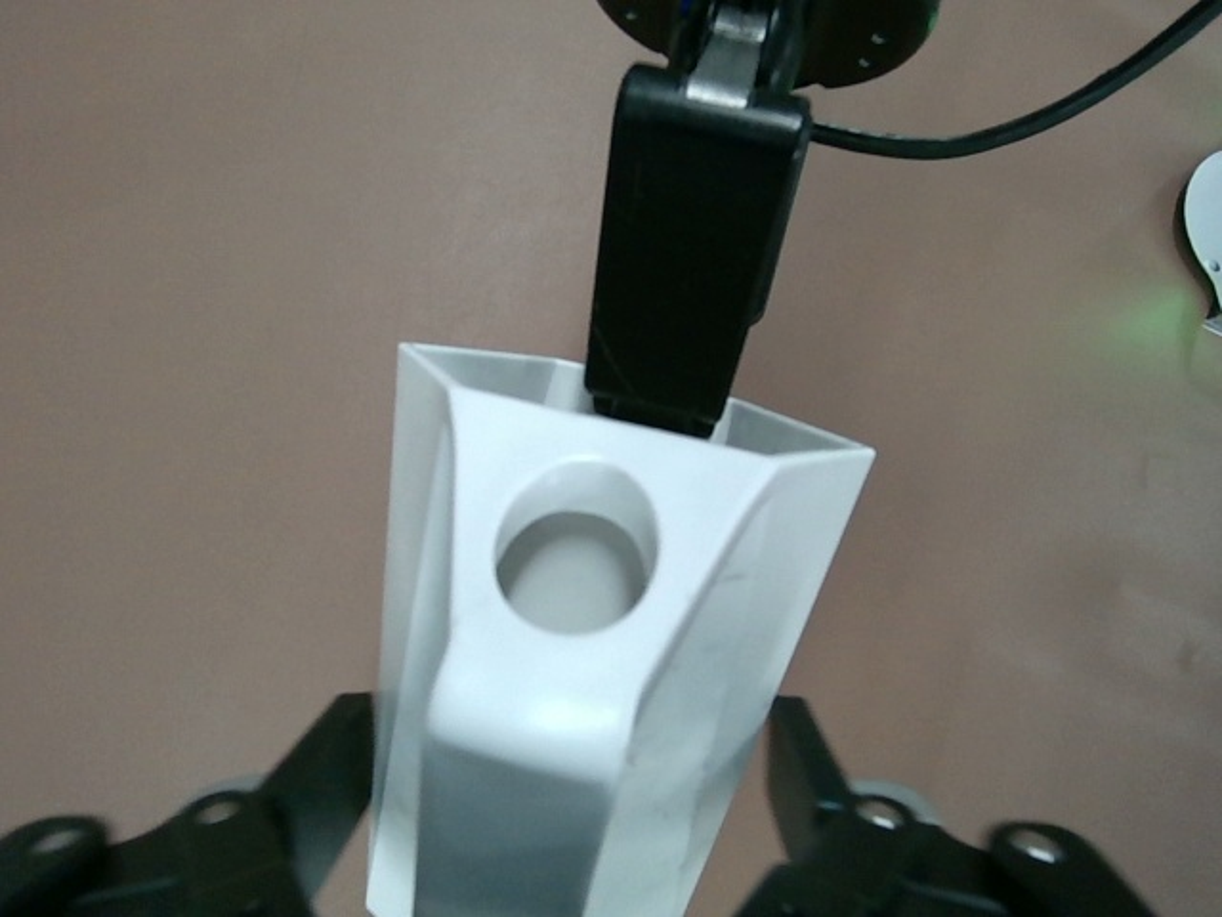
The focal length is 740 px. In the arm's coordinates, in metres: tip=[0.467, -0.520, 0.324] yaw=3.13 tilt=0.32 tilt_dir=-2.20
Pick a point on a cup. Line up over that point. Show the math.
Cup: pixel (594, 669)
Going straight down, the gripper lands at: (570, 746)
Error right in the picture: about -0.005 m (as if seen from straight overhead; perspective puts the point's pixel right of the landing spot)
Error up in the picture: about 0.024 m
Picture right, in the arm's axes = (cos(yaw), sin(yaw)) = (cos(3.13), sin(3.13)) = (-1.000, 0.012)
Picture up, in the arm's axes = (-sin(yaw), cos(yaw)) = (-0.012, -1.000)
Move = error right * picture right + error up * picture up = -0.005 * (-1.000, 0.012) + 0.024 * (-0.012, -1.000) = (0.005, -0.024) m
Target = tip + move = (0.467, -0.520) + (0.005, -0.024) = (0.472, -0.544) m
Length of the move = sqrt(0.005^2 + (-0.024)^2) = 0.025 m
Lined up to begin with (within 0.02 m)? 0.025 >= 0.02, so no
